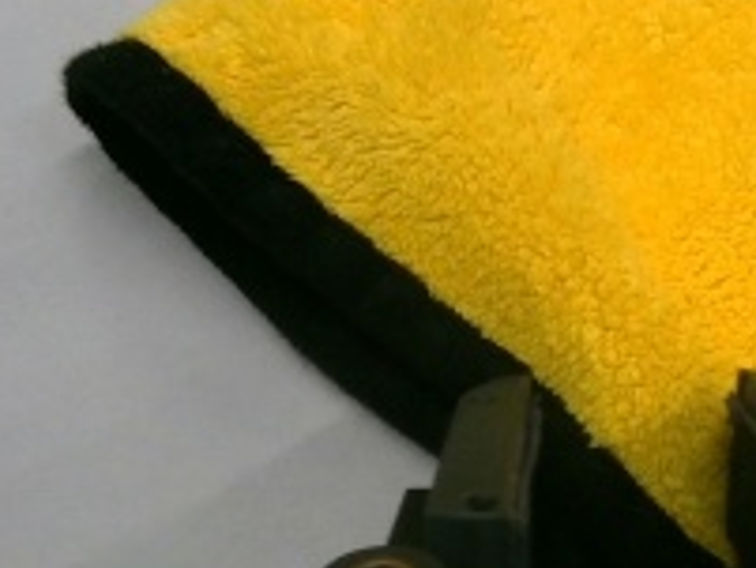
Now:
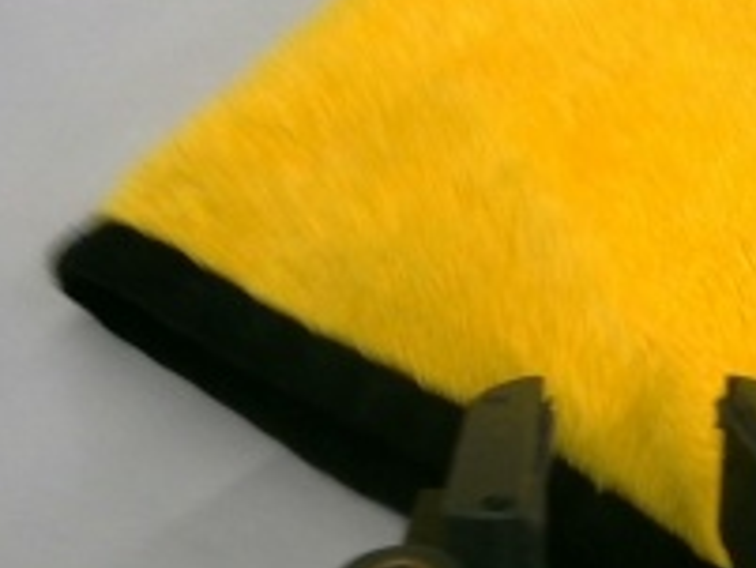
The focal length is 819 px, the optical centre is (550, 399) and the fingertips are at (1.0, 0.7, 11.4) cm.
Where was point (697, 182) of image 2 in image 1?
out of view
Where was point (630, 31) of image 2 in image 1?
out of view
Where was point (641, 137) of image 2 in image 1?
[731, 76]
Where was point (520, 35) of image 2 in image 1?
out of view
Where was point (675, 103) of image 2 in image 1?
out of view
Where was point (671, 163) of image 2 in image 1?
out of view
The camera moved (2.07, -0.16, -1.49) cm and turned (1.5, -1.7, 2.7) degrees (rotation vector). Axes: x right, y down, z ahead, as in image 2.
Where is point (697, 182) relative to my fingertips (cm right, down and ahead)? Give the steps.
Same point in image 1: out of view, so can't triangulate
Estimated depth ≈ 15.4 cm
Right of the camera = (x - centre x) · depth / focal length = (697 - 550) · 15.4 / 819 = 2.8 cm
Down from the camera = (y - centre y) · depth / focal length = (182 - 399) · 15.4 / 819 = -4.1 cm
From the fingertips = (right, down, depth) - fingertips = (2.8, -4.1, 15.4) - (1.0, 0.7, 11.4) = (1.8, -4.8, 4.0) cm
Between the fingers? no
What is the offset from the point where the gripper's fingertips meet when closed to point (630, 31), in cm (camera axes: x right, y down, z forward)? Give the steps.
Same point in image 1: out of view, so can't triangulate
Estimated depth ≈ 16.7 cm
Right of the camera = (x - centre x) · depth / focal length = (630 - 550) · 16.7 / 819 = 1.6 cm
Down from the camera = (y - centre y) · depth / focal length = (31 - 399) · 16.7 / 819 = -7.5 cm
From the fingertips = (right, down, depth) - fingertips = (1.6, -7.5, 16.7) - (1.0, 0.7, 11.4) = (0.6, -8.2, 5.3) cm
Between the fingers? no
